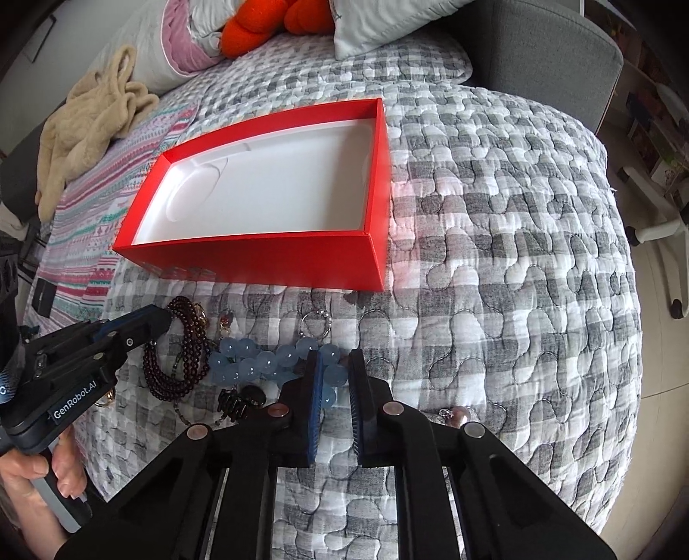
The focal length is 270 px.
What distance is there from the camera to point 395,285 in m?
0.140

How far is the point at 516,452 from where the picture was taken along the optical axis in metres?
0.092

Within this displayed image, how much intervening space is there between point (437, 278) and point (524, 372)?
2.80 inches

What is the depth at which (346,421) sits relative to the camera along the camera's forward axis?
121 mm

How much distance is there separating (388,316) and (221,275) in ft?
0.341

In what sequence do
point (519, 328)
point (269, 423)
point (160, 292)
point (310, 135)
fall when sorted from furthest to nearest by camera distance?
point (160, 292)
point (310, 135)
point (519, 328)
point (269, 423)

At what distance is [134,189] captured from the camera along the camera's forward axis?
352 millimetres

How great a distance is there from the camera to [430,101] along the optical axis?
18.6cm

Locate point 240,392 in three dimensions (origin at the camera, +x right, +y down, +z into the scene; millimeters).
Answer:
(-55, 58, 137)

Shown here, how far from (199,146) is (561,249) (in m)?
0.263

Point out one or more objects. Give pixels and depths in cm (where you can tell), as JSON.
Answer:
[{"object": "orange plush", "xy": [258, 26]}, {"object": "beige cloth", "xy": [86, 125]}, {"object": "grey checked quilt", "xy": [495, 258], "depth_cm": 12.9}, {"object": "dark red bead necklace", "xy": [181, 357]}, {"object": "small silver ring", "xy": [314, 325]}, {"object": "pale blue bead bracelet", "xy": [258, 362]}]

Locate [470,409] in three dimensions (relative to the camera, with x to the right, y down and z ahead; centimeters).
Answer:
(6.5, 5.8, 10.8)

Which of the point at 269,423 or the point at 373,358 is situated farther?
the point at 373,358

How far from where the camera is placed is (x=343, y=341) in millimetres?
136

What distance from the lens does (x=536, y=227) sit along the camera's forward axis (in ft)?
0.422

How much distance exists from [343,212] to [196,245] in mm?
73

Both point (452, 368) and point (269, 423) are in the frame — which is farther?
point (452, 368)

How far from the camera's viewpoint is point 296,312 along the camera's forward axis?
0.148 m
